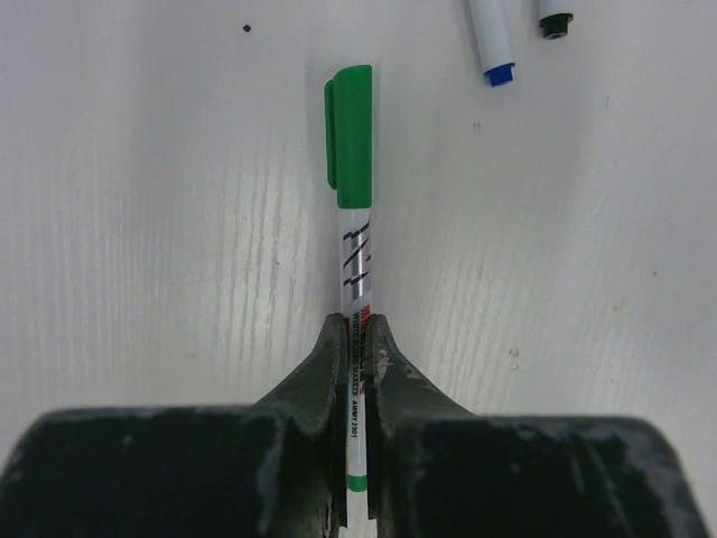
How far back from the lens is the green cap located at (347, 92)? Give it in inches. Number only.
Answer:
5.0
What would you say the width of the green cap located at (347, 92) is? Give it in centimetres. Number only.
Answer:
1.4
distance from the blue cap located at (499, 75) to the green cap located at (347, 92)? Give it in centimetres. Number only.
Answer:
4.9
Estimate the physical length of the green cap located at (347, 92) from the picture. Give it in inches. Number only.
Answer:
1.6
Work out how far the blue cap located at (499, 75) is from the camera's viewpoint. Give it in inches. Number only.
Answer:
5.4
